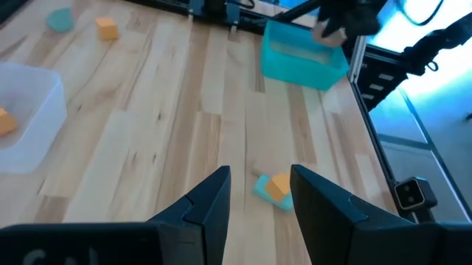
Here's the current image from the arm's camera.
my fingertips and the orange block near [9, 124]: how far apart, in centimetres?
I estimate 36.8 cm.
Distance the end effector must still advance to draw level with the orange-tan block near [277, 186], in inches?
Roughly 7.3 in ahead of the tips.
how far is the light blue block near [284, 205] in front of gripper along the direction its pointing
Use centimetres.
19.5 cm.
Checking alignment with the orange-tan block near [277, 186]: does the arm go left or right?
Right, no doubt.
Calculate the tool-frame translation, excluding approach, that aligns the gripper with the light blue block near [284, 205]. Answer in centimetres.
The gripper should go 5.6 cm to the right and 15.9 cm down.
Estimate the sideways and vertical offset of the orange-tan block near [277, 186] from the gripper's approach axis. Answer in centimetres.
In the gripper's own frame, pointing the fingers straight at the orange-tan block near [277, 186] calls for a shift of 4.3 cm to the right and 12.2 cm down.
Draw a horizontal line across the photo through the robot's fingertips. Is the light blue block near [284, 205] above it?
No.
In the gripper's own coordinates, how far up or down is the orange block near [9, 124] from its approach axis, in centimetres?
The up/down offset of the orange block near [9, 124] from the tool axis, in the gripper frame, is 3.7 cm down.
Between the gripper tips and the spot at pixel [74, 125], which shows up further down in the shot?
In the shot, the gripper tips appear further down.
